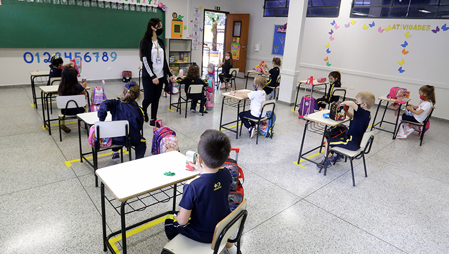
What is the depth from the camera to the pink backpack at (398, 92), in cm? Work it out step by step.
Edges: (386, 96), (407, 89)
True size parallel to the image plane ≈ 41.6 cm
Size in pixels = √((407 − 386)² + (96 − 89)²) = 22 px
Focal length ≈ 270 px
Depth = focal length × true size / size in pixels = 270 × 41.6 / 22 = 510.5 cm
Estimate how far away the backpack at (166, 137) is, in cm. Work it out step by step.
Edges: (160, 119), (160, 153)
True size parallel to the image plane ≈ 35.7 cm
Size in pixels = 153 − 119 = 34 px
Depth = focal length × true size / size in pixels = 270 × 35.7 / 34 = 283.5 cm
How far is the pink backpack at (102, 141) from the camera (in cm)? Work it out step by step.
Edges: (88, 139), (112, 139)
True size parallel to the image plane ≈ 25.3 cm
Size in pixels = 112 − 88 = 24 px
Depth = focal length × true size / size in pixels = 270 × 25.3 / 24 = 284.6 cm
